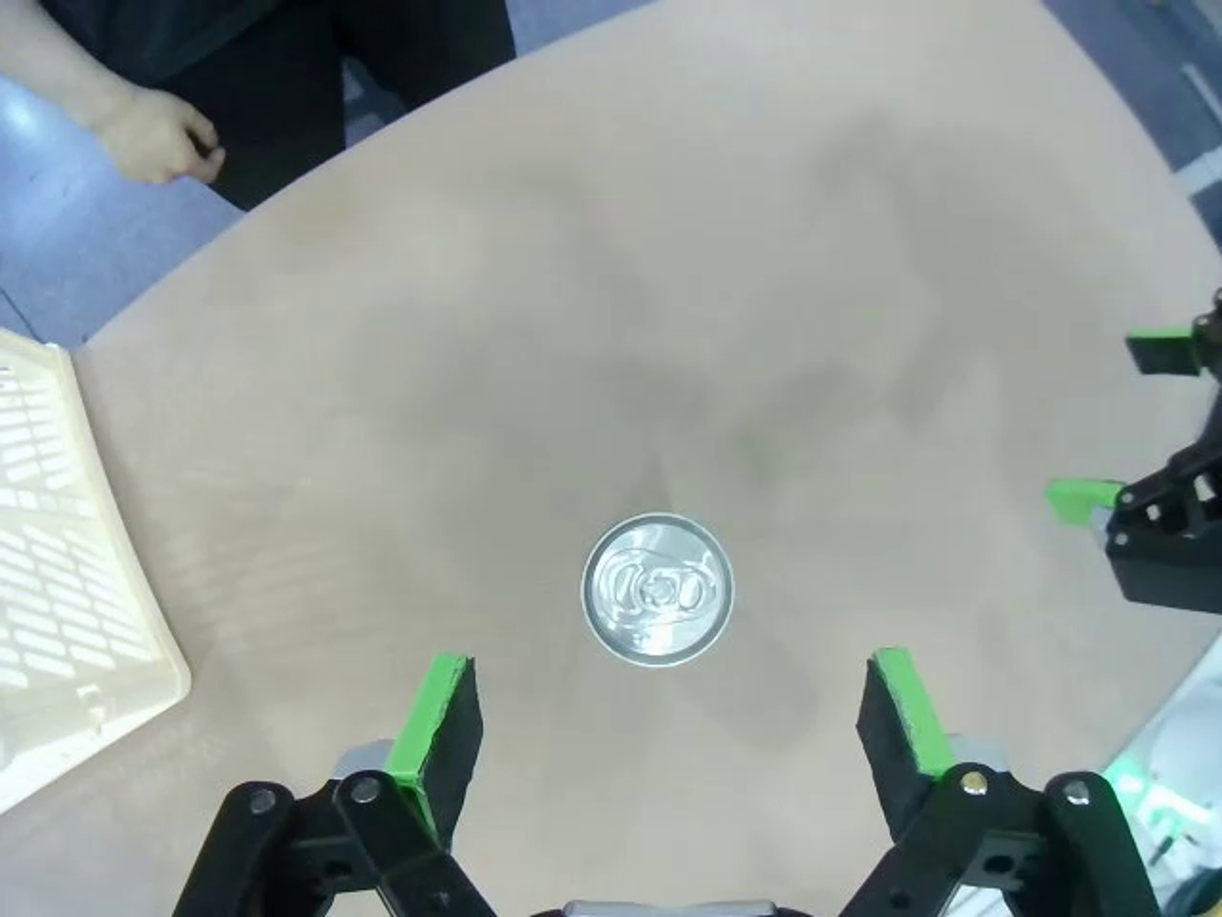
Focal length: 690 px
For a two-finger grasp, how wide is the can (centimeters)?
5 cm

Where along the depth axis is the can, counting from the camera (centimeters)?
23 cm

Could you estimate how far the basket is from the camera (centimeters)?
26 cm

